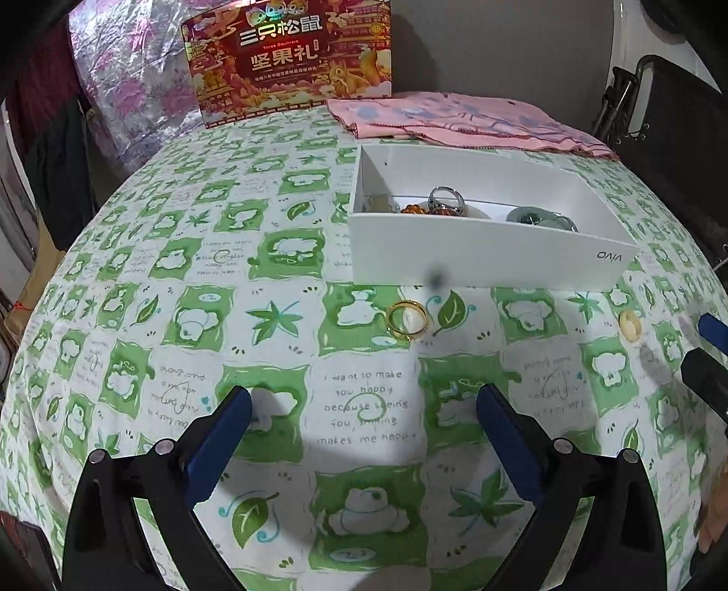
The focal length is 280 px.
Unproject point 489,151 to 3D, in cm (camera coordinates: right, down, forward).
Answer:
(14.8, -18.9, 27.0)

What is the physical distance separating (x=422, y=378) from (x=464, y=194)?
6.05 inches

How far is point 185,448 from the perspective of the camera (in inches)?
2.53

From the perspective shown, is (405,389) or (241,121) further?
(241,121)

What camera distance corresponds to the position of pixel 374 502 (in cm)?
8.8

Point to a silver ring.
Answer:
(447,198)

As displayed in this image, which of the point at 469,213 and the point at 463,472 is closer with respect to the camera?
the point at 463,472

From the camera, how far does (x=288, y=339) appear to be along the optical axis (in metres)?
0.13

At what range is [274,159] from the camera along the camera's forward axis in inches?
10.29

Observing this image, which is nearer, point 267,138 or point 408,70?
point 267,138

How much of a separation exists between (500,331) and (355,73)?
1.672ft

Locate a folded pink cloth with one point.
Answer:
(464, 121)

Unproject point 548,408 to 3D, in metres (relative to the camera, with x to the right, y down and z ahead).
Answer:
(0.086, 0.047, 0.106)

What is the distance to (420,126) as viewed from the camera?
0.916 ft

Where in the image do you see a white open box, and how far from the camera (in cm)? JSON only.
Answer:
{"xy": [482, 255], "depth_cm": 13.1}

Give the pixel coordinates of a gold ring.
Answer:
(406, 319)

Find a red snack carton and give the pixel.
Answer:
(291, 59)

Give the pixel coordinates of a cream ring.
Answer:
(629, 324)

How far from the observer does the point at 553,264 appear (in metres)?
0.13

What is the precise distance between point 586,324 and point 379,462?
5.61 inches

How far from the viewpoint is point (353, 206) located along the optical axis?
0.399ft

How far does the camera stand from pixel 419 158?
0.18 m

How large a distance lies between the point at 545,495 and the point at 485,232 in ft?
0.36
